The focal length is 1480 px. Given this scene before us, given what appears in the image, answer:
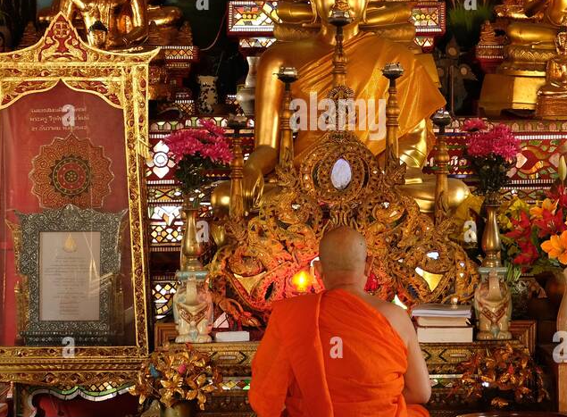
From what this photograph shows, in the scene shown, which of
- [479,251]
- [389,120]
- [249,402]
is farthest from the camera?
[479,251]

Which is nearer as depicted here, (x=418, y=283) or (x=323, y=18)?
(x=418, y=283)

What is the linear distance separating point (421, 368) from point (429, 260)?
1.26m

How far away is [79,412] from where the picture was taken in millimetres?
8459

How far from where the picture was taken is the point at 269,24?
31.3 ft

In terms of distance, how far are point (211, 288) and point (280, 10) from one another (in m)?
2.59

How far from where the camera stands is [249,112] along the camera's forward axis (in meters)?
8.98

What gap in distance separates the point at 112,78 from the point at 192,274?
1530 mm

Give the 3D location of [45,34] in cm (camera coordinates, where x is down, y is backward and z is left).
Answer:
(-94, -799, 128)

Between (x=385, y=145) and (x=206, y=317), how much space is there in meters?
1.62

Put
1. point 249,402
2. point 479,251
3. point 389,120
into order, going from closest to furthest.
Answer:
1. point 249,402
2. point 389,120
3. point 479,251

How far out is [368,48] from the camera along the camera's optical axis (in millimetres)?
8702

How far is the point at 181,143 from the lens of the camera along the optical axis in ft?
25.2

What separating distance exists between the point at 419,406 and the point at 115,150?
107 inches

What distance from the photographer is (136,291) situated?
774cm

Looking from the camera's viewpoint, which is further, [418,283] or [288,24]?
[288,24]

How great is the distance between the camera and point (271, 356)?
5594 mm

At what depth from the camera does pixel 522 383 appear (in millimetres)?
6707

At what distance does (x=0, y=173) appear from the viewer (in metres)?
7.91

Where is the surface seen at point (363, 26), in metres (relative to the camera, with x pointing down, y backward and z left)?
(-1.10, -8.86, -0.48)

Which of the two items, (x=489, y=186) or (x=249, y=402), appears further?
(x=489, y=186)

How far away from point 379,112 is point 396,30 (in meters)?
0.69

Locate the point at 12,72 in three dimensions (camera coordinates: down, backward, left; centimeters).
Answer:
(-73, -796, 145)
